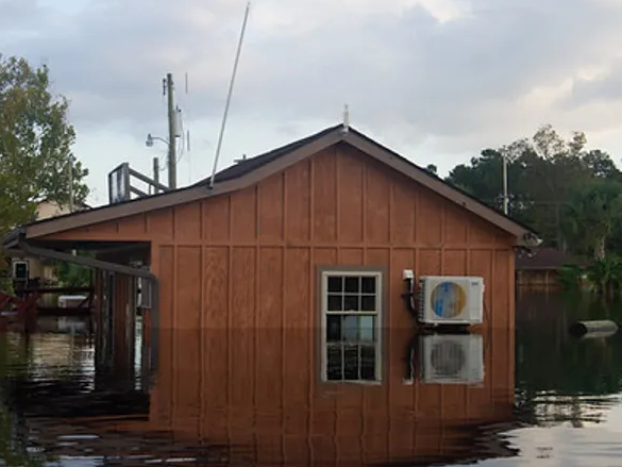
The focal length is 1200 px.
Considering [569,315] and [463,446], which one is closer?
[463,446]

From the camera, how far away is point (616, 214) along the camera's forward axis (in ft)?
265

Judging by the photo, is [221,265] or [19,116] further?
[19,116]

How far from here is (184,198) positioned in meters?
25.5

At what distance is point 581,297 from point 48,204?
33572 millimetres

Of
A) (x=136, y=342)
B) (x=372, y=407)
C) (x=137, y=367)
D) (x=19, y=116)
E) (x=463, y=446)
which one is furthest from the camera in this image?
(x=19, y=116)

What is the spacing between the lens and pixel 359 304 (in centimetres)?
2729

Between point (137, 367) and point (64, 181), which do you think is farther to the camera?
point (64, 181)

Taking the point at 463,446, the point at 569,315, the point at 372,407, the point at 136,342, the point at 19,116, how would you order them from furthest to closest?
the point at 19,116 > the point at 569,315 > the point at 136,342 > the point at 372,407 > the point at 463,446

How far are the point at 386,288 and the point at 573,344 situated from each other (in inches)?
174

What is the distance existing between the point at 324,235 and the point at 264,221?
141 cm

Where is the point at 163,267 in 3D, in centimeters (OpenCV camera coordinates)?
(-319, 73, 2576)

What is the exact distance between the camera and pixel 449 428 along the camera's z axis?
43.4 feet

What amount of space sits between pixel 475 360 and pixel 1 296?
1975 cm

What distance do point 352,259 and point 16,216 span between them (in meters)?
32.5

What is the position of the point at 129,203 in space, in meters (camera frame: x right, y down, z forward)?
(-3.78, -0.62, 24.81)

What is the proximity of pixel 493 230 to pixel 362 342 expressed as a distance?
4739mm

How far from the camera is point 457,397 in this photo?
1611 cm

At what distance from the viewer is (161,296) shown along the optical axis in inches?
1004

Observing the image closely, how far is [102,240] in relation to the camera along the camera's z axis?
1008 inches

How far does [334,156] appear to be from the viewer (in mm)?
26900

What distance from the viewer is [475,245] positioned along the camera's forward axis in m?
28.0

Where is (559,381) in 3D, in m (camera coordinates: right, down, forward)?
(3.86, 2.30, 18.93)
